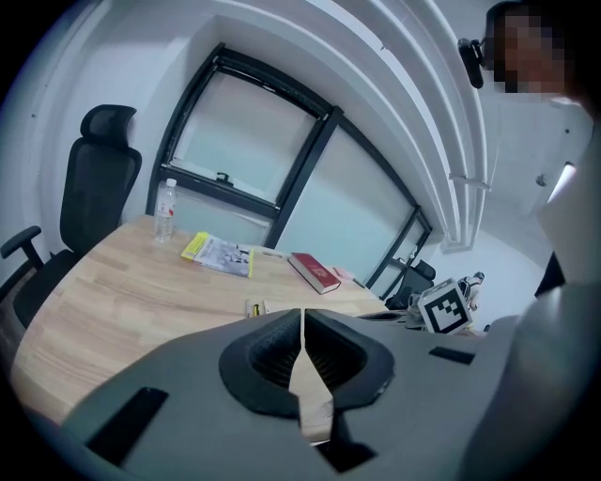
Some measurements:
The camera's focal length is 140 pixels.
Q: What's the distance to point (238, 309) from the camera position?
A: The camera is 36.4 centimetres from point (238, 309).
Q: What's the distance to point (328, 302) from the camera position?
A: The camera is 60.1 centimetres from point (328, 302).
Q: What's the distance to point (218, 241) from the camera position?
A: The camera is 58.4 centimetres from point (218, 241).
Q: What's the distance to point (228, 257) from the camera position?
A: The camera is 52.6 centimetres from point (228, 257).
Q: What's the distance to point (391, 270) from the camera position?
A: The camera is 222.9 centimetres from point (391, 270).
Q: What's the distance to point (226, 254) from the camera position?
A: The camera is 54.3 centimetres from point (226, 254).
